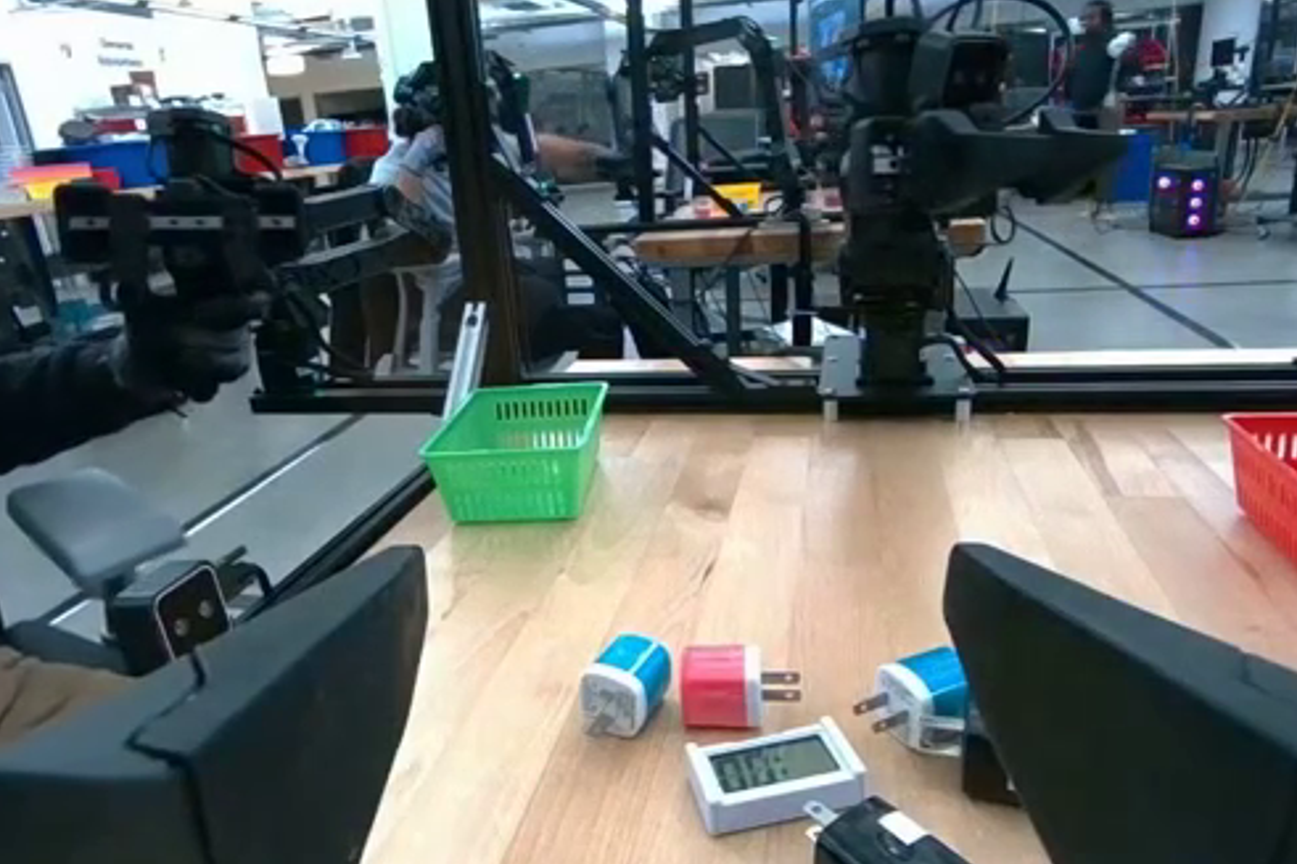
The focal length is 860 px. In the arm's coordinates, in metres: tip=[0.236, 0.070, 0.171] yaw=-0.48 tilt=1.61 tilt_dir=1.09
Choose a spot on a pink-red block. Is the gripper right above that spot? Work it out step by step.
Pink-red block: at (719, 680)
Going straight down, the gripper lands: below the picture
Gap right in the picture ≈ 0.019 m
Gap up in the picture ≈ 0.219 m
Picture right, in the arm's axes = (cos(yaw), sin(yaw)) = (cos(-0.48), sin(-0.48)) = (0.887, -0.462)
Picture up, in the arm's axes = (-sin(yaw), cos(yaw)) = (0.462, 0.887)
Move = gap right × picture right + gap up × picture up = 0.019 × (0.887, -0.462) + 0.219 × (0.462, 0.887) = (0.118, 0.185) m
Target = tip + move = (0.236, 0.070) + (0.118, 0.185) = (0.354, 0.255) m
Distance to move = √(0.118² + 0.185²) = 0.219 m
Lined up (within 0.02 m)? 0.219 ≥ 0.02, so no
